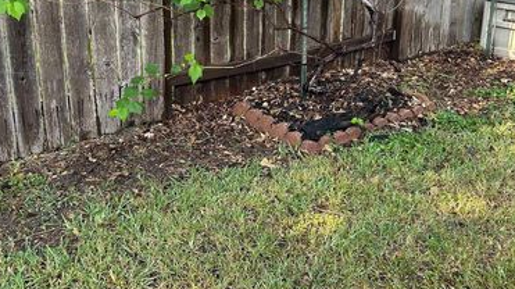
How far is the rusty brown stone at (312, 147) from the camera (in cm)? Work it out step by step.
Edges: (300, 145), (322, 149)
Real span ≈ 12.4 cm
Span in pixels = √((322 - 300)² + (149 - 145)²) = 22 px
Focal length ≈ 550 px
Depth = focal length · real span / span in pixels = 550 · 12.4 / 22 = 310.0 cm
